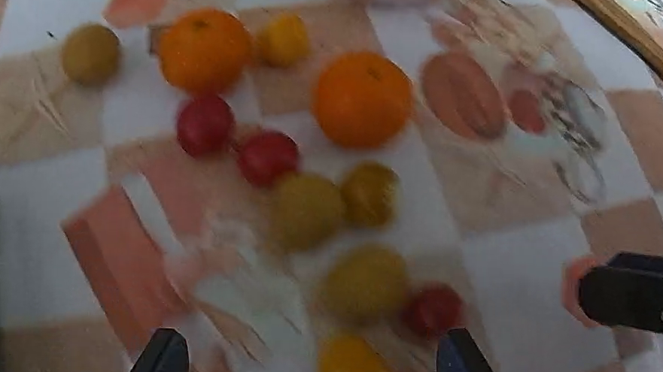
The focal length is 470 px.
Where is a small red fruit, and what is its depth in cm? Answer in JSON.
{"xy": [204, 120], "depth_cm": 16.1}
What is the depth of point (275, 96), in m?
0.188
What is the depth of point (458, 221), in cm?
17.6
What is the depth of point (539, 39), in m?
0.227
